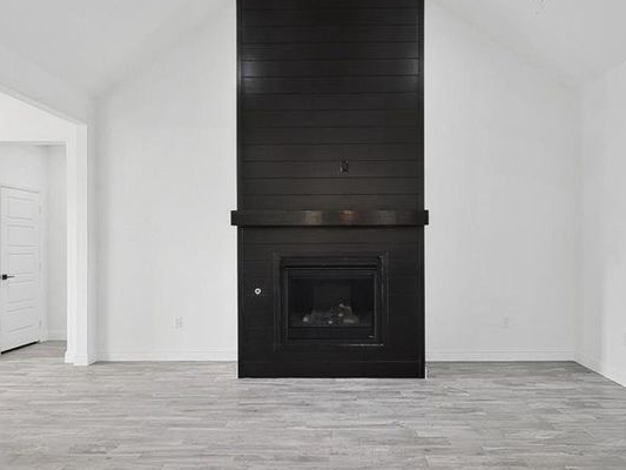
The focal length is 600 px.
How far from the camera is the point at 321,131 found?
221 inches

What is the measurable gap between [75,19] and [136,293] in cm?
278

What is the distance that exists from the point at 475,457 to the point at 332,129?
3261 millimetres

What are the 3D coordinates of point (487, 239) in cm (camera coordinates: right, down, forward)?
(183, 4, 620)

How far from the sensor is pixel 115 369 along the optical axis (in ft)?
19.5

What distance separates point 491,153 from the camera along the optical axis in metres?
6.22

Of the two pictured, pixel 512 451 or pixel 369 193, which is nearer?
pixel 512 451

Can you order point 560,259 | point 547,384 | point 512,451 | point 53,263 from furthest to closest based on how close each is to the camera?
point 53,263 > point 560,259 > point 547,384 > point 512,451

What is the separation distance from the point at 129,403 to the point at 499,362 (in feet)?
11.9

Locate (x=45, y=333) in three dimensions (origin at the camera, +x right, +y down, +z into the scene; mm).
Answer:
(-3391, 1248, 7736)

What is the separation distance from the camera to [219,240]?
6353mm

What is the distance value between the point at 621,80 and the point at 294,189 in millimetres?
3049

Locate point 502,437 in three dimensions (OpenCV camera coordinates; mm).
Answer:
(1180, 1262, 3686)

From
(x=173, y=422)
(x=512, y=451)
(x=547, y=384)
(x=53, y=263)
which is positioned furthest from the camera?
(x=53, y=263)

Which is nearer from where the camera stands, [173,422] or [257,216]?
[173,422]

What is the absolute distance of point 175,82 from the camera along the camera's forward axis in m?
6.42

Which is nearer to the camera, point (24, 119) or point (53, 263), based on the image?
point (24, 119)

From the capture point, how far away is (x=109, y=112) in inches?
255

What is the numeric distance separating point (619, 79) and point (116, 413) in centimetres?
498

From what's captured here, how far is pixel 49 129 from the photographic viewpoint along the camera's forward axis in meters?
6.54

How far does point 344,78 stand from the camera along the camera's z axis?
561cm

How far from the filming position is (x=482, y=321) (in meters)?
6.21

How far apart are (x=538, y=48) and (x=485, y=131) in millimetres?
937
